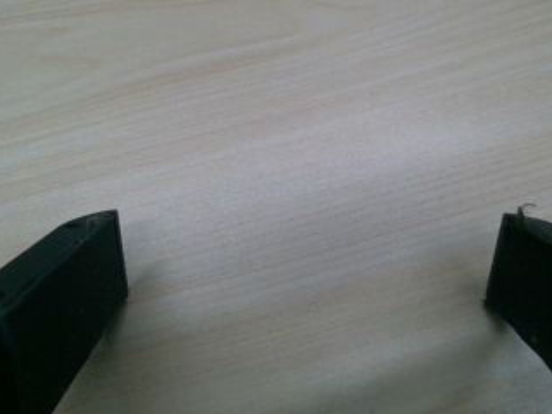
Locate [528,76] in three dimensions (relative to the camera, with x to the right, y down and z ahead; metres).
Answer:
(0.090, -0.046, 0.133)

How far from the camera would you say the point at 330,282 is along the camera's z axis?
0.329 ft

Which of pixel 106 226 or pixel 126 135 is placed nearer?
pixel 106 226

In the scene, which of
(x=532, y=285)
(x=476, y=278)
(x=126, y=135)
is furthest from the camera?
(x=126, y=135)

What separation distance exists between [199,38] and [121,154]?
56mm

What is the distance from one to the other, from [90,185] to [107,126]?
0.073 feet

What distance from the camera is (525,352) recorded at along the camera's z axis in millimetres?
93

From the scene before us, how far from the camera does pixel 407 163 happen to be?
0.117m

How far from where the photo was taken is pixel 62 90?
0.130m

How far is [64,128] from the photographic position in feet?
0.403

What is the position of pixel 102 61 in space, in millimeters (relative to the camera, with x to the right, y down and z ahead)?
(-64, -54, 137)

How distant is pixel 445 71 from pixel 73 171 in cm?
13.1

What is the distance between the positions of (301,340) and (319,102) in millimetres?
77

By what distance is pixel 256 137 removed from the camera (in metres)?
0.121

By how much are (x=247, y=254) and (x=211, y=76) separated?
0.223 feet

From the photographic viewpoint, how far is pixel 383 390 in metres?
0.089

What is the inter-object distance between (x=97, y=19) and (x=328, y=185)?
115 mm

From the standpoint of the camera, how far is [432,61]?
136 millimetres

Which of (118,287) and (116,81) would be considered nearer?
(118,287)

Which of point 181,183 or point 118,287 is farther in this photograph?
point 181,183

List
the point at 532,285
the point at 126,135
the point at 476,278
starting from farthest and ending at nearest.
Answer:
1. the point at 126,135
2. the point at 476,278
3. the point at 532,285

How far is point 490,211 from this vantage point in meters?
0.109

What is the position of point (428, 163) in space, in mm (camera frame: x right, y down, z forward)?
(47, -14, 117)
